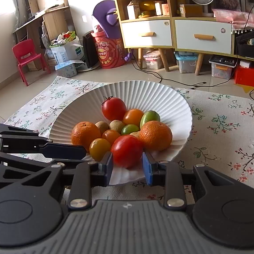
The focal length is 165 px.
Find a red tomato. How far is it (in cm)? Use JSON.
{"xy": [127, 150], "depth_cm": 16.4}
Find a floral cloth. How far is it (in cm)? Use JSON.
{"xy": [238, 143], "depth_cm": 19.4}
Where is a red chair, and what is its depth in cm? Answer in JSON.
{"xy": [26, 57], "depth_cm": 168.7}
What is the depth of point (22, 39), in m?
1.756
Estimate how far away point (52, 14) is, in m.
1.364
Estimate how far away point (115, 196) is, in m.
0.179
